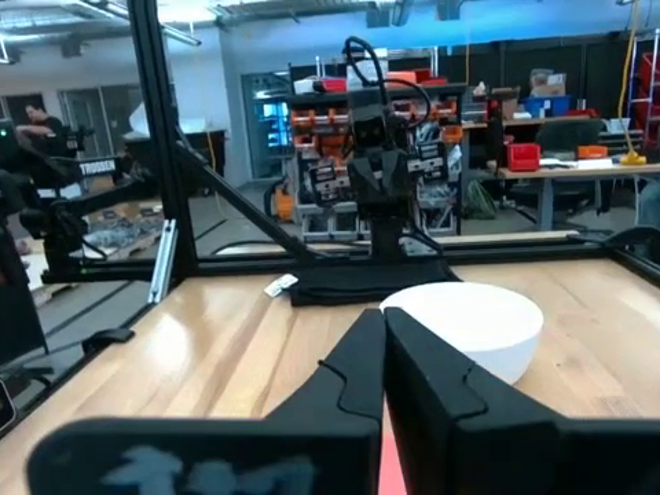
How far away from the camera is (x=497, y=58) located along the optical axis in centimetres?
421.3

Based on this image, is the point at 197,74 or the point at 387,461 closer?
the point at 387,461

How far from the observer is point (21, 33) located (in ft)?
14.928

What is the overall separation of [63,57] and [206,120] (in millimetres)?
1540

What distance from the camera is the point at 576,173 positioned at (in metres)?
2.161

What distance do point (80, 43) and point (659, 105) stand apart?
5347mm

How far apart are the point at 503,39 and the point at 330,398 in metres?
4.989

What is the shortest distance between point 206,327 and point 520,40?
14.803 ft

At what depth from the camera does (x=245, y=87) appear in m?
4.949

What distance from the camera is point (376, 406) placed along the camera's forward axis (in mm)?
60

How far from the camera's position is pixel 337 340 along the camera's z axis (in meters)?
0.532

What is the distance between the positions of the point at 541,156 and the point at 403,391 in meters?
2.804

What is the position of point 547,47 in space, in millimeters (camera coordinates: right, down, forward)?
(2016, -1850, 4053)

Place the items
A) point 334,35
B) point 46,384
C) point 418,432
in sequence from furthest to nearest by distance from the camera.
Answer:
point 334,35
point 46,384
point 418,432

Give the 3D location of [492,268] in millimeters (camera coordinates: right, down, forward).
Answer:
(268, 35, 726)

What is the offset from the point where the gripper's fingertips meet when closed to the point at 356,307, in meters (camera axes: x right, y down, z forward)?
(0.025, 0.065, 0.513)

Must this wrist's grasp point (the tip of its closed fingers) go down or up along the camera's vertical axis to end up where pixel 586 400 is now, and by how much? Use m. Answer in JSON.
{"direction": "down", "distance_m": 0.116}

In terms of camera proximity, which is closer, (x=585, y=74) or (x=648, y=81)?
(x=648, y=81)

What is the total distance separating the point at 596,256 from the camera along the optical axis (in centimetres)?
73.2

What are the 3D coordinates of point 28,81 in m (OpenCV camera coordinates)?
(-3.099, -1.700, 4.576)

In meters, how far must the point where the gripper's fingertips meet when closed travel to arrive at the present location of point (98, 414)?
0.415

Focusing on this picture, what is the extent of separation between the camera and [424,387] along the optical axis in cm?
6.9

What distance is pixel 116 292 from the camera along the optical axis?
3.070 metres

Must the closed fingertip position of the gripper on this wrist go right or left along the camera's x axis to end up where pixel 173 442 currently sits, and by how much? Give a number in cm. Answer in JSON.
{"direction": "left", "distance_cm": 2.5}

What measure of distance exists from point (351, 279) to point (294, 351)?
0.195 meters

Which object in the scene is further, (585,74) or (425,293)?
(585,74)

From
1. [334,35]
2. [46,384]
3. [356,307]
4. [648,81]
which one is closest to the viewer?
[46,384]
